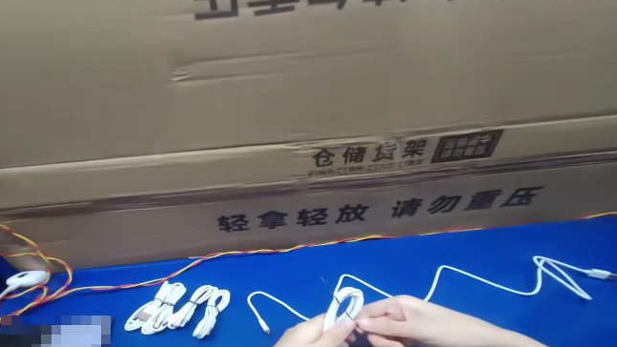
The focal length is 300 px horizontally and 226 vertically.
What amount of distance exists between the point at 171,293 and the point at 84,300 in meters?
0.138

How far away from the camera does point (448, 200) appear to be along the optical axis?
20.35 inches

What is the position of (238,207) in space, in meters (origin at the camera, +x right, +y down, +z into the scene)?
(-0.100, 0.064, 0.427)

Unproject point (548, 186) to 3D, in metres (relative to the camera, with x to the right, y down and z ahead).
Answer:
(0.351, 0.038, 0.541)

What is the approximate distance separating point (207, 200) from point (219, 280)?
15.8 centimetres

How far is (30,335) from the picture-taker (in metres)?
0.252

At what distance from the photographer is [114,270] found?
0.414m

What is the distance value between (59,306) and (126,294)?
97 millimetres

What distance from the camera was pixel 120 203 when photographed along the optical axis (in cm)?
37.4

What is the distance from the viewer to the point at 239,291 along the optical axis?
0.374m

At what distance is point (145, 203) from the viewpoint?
38.4 cm

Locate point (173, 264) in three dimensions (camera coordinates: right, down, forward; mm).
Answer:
(-219, 192, 438)

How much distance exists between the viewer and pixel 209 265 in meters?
0.435

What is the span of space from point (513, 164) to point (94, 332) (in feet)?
2.102

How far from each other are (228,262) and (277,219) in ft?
0.404

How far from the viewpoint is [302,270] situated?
1.447 ft

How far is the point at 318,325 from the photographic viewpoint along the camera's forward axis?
9.84 inches
